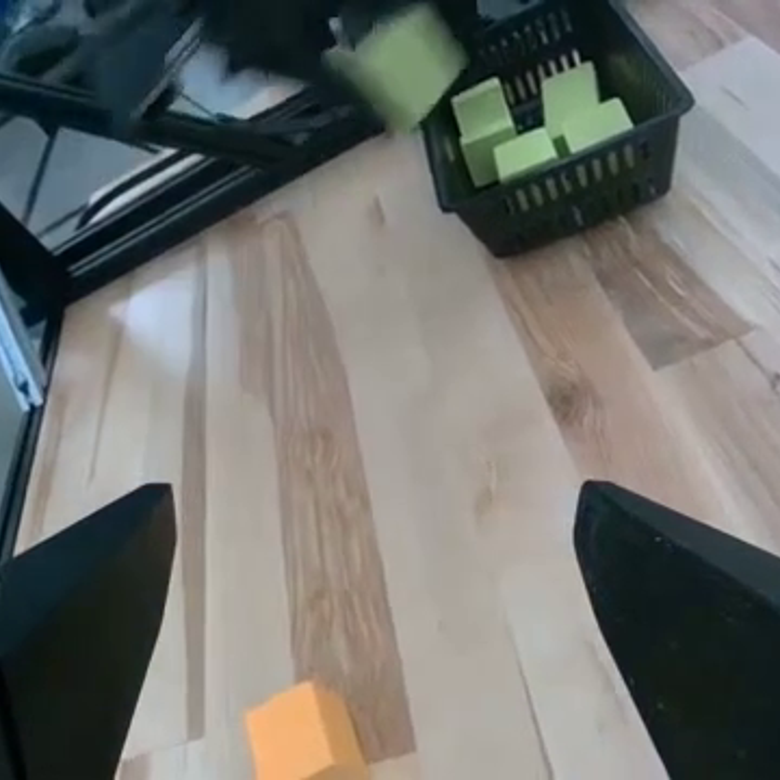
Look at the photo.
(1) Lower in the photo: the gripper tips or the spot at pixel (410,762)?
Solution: In the photo, the spot at pixel (410,762) appears lower than the gripper tips.
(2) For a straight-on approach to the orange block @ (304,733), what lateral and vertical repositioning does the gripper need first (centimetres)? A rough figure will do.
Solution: Move 1 cm to the left and 13 cm down to align with the orange block @ (304,733).
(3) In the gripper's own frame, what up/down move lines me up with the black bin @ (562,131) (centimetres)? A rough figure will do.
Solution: The up/down offset of the black bin @ (562,131) from the tool axis, in the gripper frame, is 6 cm up.
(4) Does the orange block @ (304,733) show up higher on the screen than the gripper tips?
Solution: No.
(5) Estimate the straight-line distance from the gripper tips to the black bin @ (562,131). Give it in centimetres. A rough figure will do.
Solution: approx 31 cm
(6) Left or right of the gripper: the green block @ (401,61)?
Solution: Looks like right.
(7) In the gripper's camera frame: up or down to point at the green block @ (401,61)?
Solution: Go up.
